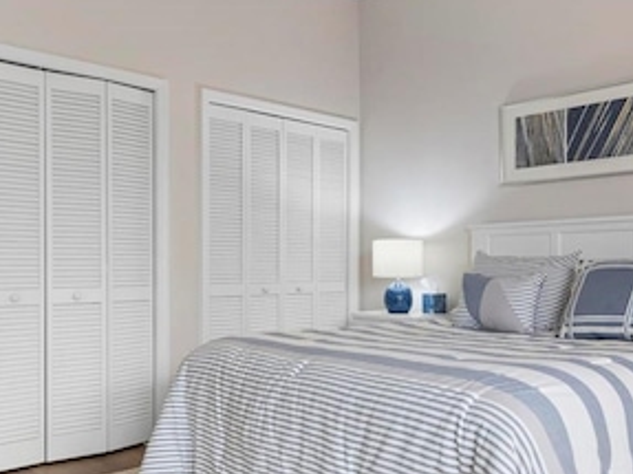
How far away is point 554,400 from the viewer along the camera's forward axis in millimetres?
1597

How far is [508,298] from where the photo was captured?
117 inches

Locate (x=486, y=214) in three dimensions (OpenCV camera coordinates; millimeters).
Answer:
(1063, -132, 4067)

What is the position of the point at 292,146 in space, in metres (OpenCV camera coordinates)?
(-0.16, -0.61, 4.52)

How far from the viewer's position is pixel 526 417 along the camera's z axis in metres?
1.49

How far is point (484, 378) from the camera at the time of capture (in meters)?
1.70

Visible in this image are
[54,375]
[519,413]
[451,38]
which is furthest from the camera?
[451,38]

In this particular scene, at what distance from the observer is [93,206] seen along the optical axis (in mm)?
3592

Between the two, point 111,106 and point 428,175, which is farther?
point 428,175

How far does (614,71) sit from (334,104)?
77.1 inches

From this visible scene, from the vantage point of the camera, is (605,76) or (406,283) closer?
(605,76)

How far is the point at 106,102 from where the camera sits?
3670mm

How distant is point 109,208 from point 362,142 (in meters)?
2.03

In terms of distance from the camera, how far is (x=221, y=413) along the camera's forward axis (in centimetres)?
223

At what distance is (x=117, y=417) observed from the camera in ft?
11.9

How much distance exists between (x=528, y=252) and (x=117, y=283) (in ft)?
7.65

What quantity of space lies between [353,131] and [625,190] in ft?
6.79

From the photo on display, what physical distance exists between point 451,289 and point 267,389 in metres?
2.42

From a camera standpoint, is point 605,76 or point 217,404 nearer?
point 217,404

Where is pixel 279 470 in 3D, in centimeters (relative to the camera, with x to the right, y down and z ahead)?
(-11, 71, 195)

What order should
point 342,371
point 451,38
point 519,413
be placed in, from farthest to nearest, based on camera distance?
1. point 451,38
2. point 342,371
3. point 519,413

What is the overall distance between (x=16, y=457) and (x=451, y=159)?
3047 mm

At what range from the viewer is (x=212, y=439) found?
225cm
